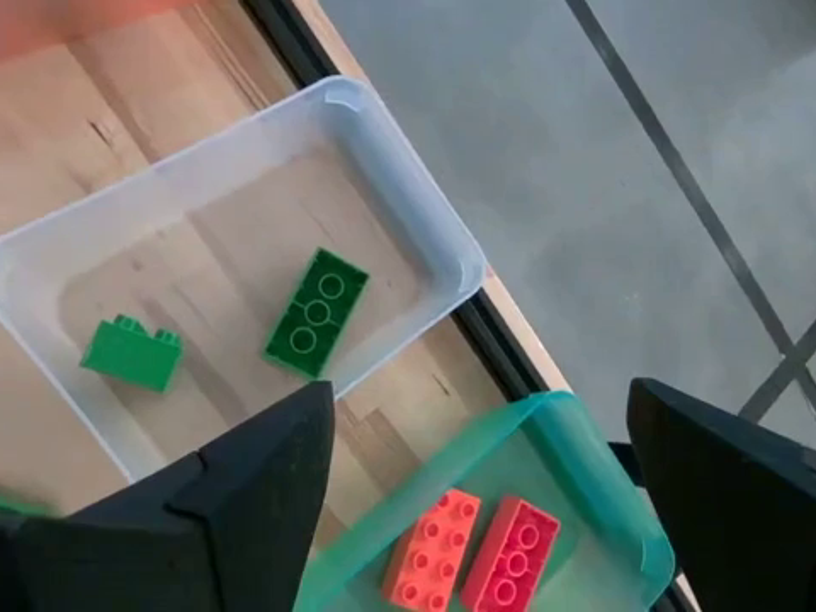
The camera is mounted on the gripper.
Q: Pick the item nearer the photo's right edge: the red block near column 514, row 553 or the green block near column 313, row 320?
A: the red block
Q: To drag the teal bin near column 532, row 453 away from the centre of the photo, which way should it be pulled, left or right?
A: right
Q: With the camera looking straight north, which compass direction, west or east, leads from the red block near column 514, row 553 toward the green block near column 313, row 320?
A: west
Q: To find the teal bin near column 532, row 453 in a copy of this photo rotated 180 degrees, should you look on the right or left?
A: left
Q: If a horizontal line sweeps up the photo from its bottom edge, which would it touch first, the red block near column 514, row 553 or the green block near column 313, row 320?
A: the red block
